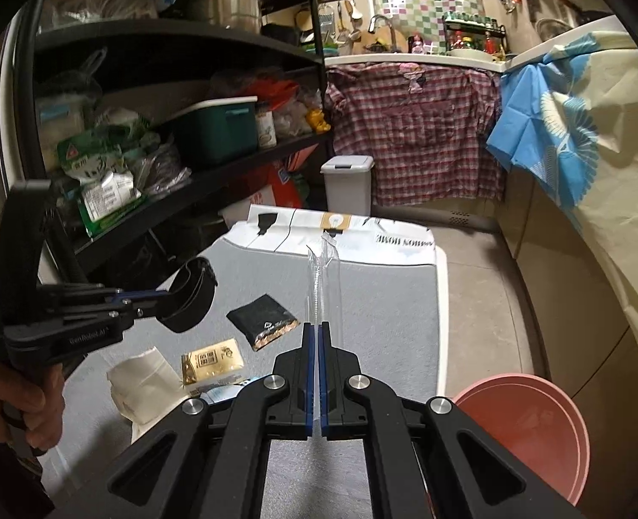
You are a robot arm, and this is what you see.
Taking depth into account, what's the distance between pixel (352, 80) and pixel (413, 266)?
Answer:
~38 in.
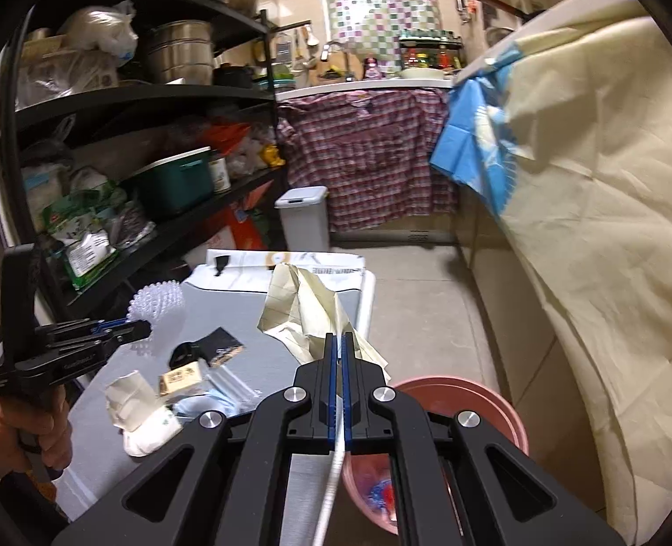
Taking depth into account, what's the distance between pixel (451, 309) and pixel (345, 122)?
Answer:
~35 in.
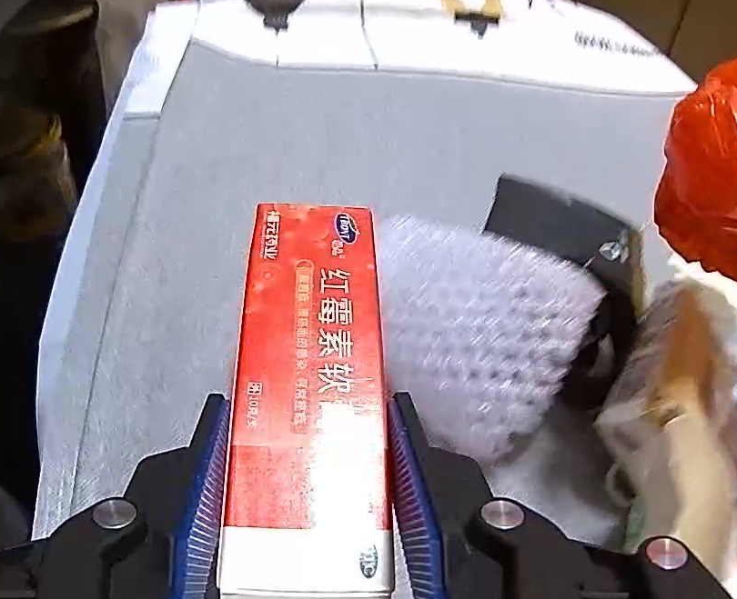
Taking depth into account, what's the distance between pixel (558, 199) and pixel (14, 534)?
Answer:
~11 in.
